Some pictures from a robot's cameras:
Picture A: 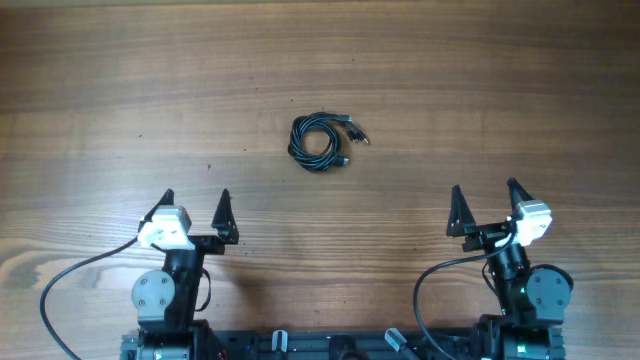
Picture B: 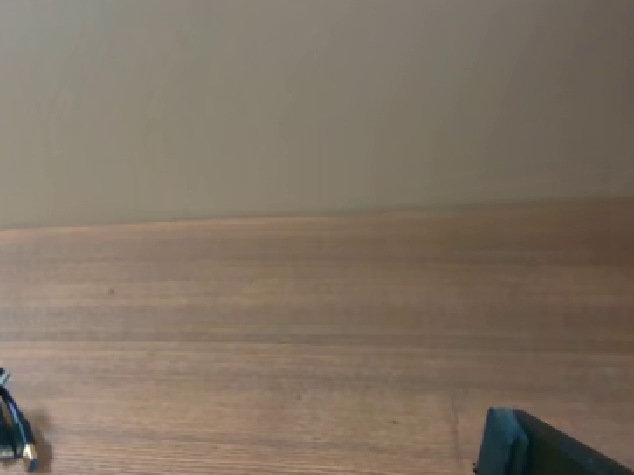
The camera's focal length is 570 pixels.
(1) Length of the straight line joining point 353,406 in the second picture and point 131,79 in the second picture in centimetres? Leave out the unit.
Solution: 40.6
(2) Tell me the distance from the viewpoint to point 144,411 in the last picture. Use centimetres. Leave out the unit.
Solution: 36.7
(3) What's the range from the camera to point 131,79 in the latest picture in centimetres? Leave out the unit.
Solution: 57.5
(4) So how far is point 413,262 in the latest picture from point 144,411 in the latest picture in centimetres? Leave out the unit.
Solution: 27.3
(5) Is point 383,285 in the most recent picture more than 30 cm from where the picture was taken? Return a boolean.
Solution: true
